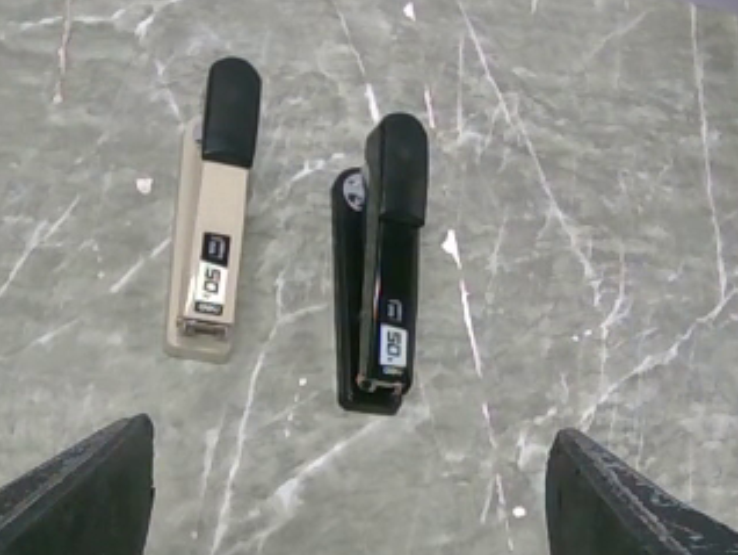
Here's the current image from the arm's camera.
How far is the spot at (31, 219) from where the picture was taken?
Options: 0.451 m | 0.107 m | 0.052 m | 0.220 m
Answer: 0.451 m
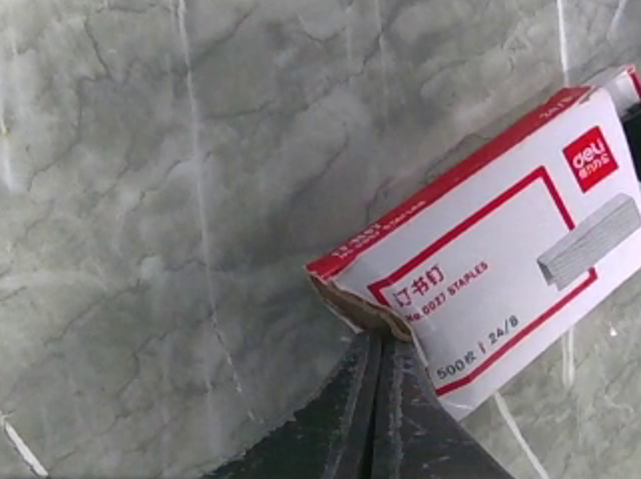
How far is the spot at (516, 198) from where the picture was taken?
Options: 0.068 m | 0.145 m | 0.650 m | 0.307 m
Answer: 0.145 m
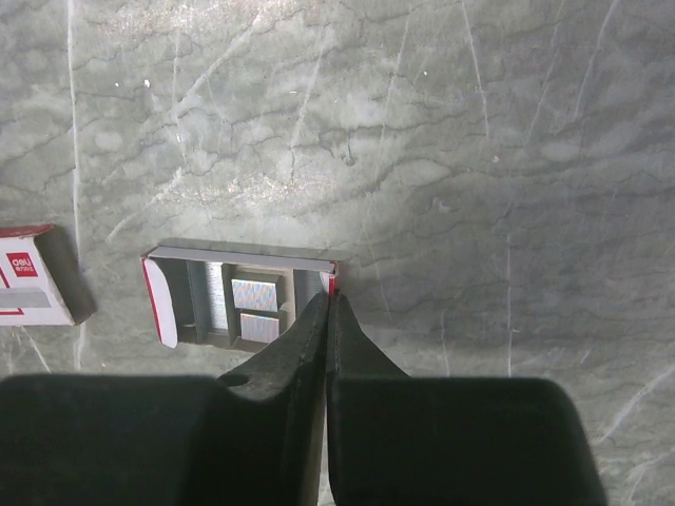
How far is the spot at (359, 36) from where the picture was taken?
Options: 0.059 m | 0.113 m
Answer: 0.113 m
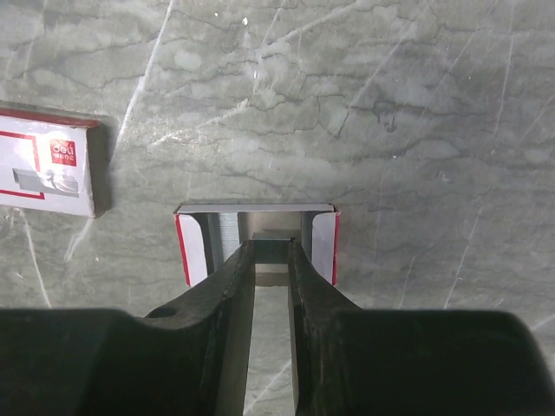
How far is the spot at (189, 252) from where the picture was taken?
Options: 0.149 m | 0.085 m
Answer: 0.149 m
